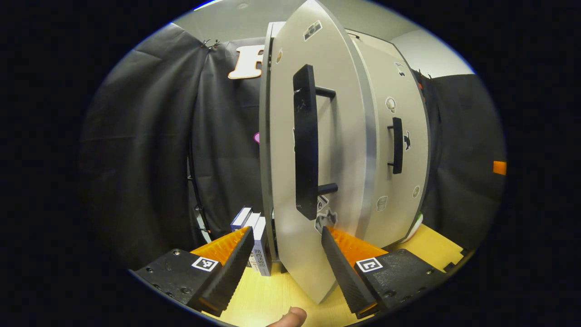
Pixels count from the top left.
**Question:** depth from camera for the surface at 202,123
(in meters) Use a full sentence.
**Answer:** The surface at 202,123 appears at a camera distance of 0.577 m.

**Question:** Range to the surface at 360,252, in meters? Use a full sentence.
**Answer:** The camera sees the surface at 360,252 at a depth of 0.079 m.

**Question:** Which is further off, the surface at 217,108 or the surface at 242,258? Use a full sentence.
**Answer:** Of the surface at 217,108 and the surface at 242,258, the camera is farther from the surface at 217,108.

